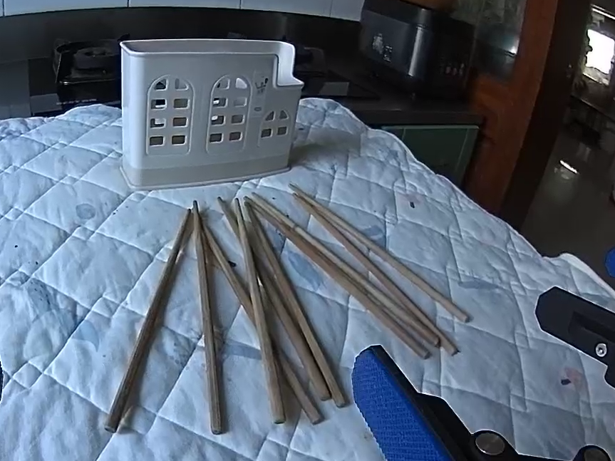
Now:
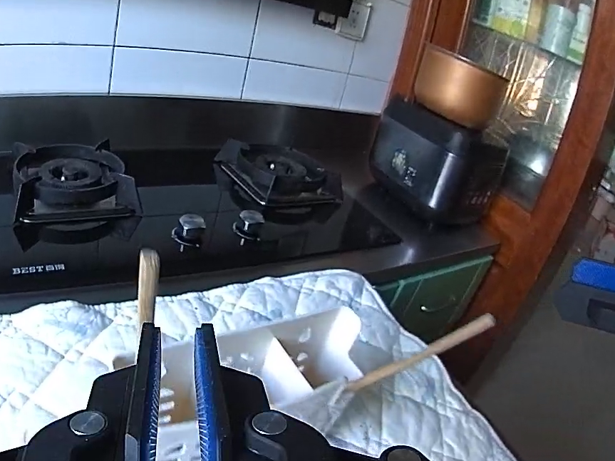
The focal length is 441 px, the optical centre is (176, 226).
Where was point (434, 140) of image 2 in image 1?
[404, 19]
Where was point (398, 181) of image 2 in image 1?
[379, 59]
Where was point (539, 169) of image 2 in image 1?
[513, 50]
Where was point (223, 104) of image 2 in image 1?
[224, 12]
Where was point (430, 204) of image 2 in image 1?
[409, 73]
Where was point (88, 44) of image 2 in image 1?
out of view
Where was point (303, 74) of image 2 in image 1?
out of view
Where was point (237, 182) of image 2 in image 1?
hidden
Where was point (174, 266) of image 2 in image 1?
hidden
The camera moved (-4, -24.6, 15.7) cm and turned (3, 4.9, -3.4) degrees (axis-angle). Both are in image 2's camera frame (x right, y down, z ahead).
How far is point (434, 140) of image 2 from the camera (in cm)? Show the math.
Same point in image 1: (404, 19)
Lens distortion: too large to triangulate
Depth by eye ≈ 80.9 cm
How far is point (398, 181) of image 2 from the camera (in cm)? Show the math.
Same point in image 1: (379, 59)
Lens distortion: too large to triangulate
Depth by eye ≈ 90.7 cm
